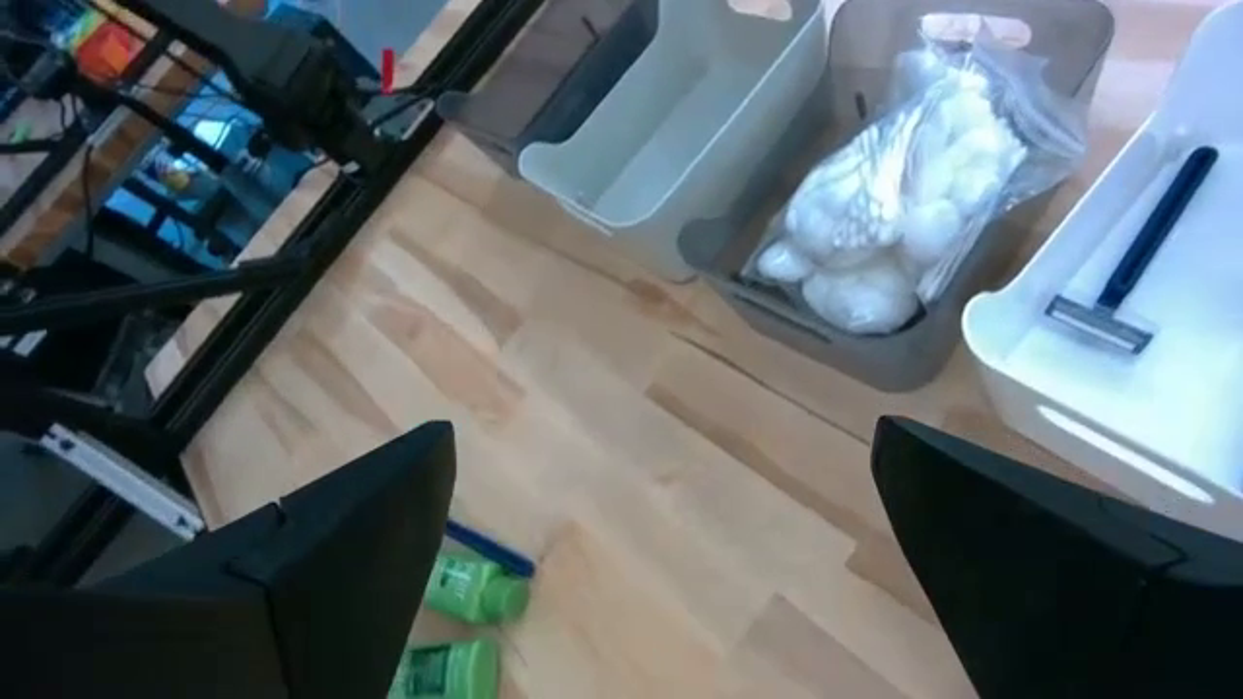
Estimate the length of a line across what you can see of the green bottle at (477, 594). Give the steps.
Real size ≈ 3.5 cm
Edges: (468, 620), (489, 561)
Apparent size = √((489 − 468)² + (620 − 561)²) = 63 px
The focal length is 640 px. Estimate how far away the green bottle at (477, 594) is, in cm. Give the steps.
Depth = focal length × real size / apparent size = 640 × 3.5 / 63 = 35.6 cm
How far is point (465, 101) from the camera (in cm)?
54.0
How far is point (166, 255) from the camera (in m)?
1.500
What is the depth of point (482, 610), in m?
0.369
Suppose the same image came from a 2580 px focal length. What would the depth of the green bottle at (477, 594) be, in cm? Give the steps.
Depth = focal length × real size / apparent size = 2580 × 3.5 / 63 = 143.3 cm
